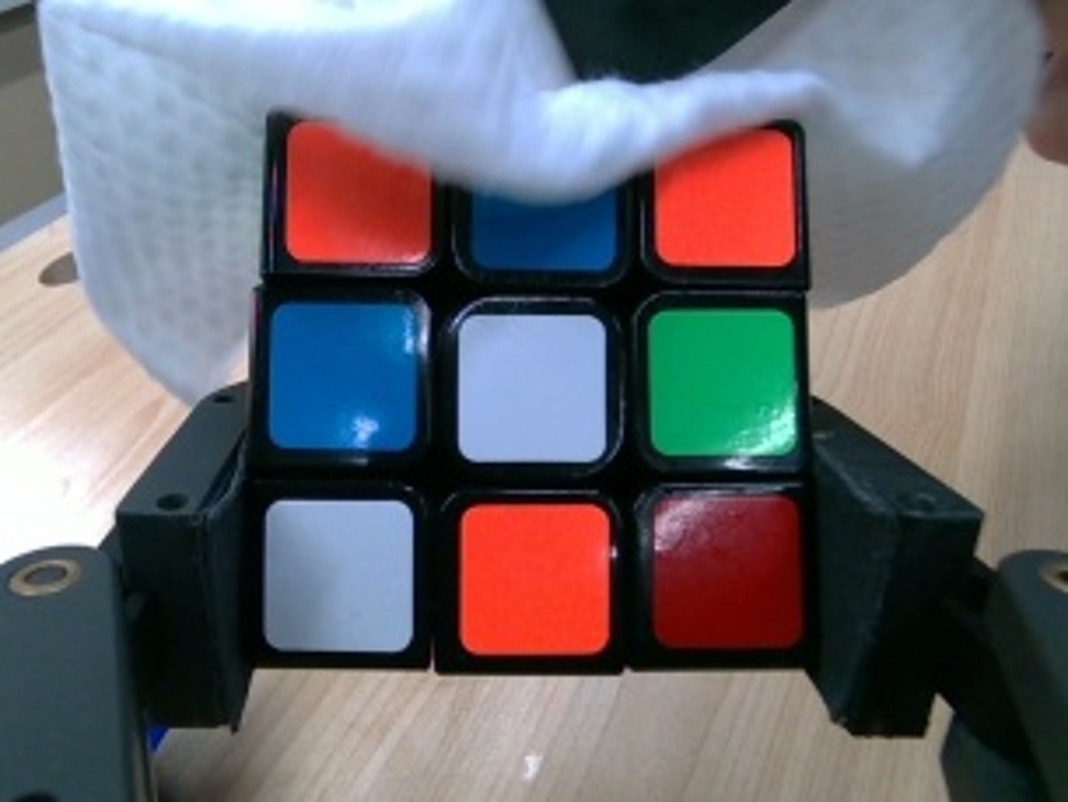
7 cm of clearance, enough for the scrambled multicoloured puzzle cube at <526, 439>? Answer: Yes
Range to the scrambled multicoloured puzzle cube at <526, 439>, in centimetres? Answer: The scrambled multicoloured puzzle cube at <526, 439> sits about 7.9 cm away.
